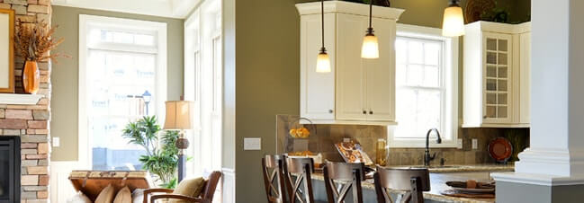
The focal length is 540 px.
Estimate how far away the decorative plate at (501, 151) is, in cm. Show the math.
Edges: (500, 137), (500, 162)
Physical size ≈ 29.4 cm
Size in the image = 162 - 137 = 25 px
Depth = focal length × physical size / size in the image = 540 × 29.4 / 25 = 635.0 cm
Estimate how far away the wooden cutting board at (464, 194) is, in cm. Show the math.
Edges: (441, 192), (494, 196)
Physical size ≈ 27.8 cm
Size in the image = √((494 - 441)² + (196 - 192)²) = 53 px
Depth = focal length × physical size / size in the image = 540 × 27.8 / 53 = 283.2 cm
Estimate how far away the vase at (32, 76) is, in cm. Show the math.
Edges: (31, 59), (30, 94)
Physical size ≈ 34.7 cm
Size in the image = √((31 - 30)² + (94 - 59)²) = 35 px
Depth = focal length × physical size / size in the image = 540 × 34.7 / 35 = 535.4 cm
